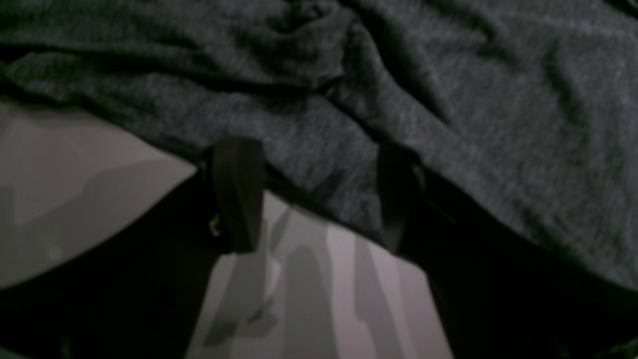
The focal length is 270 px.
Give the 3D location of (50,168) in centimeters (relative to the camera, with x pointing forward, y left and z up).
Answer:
(15.8, 15.8, 0.7)

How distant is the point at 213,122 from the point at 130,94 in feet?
0.17

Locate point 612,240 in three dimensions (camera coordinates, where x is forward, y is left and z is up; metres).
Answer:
(0.142, -0.155, -0.032)

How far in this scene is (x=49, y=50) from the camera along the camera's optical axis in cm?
15.8

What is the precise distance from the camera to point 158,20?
14.3 centimetres

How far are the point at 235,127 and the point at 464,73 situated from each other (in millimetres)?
139

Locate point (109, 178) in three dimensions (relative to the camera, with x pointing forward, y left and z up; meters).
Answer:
(0.157, 0.122, 0.001)

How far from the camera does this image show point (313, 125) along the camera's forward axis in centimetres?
15.0

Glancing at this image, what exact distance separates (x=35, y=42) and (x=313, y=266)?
205 millimetres

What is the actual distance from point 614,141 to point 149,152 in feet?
0.88

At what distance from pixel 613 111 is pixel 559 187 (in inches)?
2.30

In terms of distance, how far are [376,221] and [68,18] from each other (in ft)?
0.68

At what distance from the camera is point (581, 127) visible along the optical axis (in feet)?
0.51

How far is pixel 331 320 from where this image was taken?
0.14 meters

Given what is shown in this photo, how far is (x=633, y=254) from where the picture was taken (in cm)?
14.0

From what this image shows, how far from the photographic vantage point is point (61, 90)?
0.518 feet

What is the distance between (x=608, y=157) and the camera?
15.1 cm

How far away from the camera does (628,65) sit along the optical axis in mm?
161
